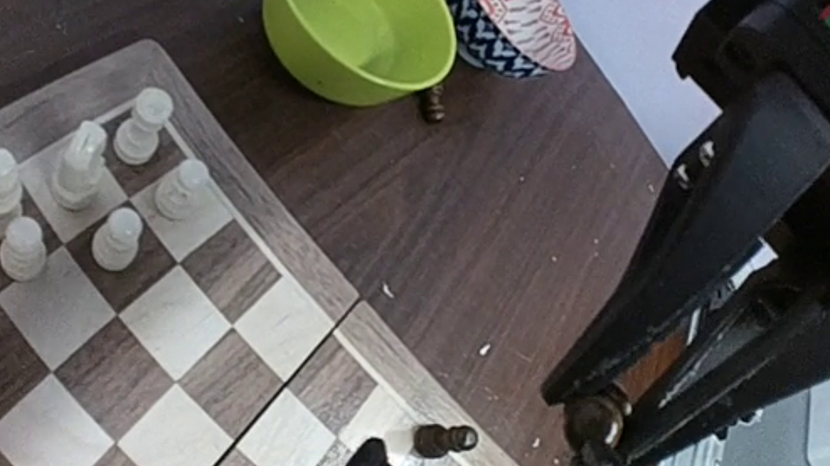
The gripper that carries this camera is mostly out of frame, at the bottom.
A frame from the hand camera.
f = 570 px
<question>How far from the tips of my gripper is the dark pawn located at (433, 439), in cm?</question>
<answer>13.5 centimetres</answer>
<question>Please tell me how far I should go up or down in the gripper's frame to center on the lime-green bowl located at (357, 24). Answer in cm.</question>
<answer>up: 3.3 centimetres</answer>
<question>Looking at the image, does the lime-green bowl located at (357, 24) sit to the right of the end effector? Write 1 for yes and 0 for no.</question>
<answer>0</answer>
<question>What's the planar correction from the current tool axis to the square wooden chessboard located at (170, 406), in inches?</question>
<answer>left: 4.1 inches, then down: 1.9 inches</answer>
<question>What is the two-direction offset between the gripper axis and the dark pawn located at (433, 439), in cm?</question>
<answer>left: 2.1 centimetres, then down: 10.2 centimetres</answer>
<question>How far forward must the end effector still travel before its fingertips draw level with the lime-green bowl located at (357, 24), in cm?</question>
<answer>26.1 centimetres</answer>
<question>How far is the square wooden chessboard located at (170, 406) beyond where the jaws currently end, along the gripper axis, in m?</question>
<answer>0.047 metres</answer>
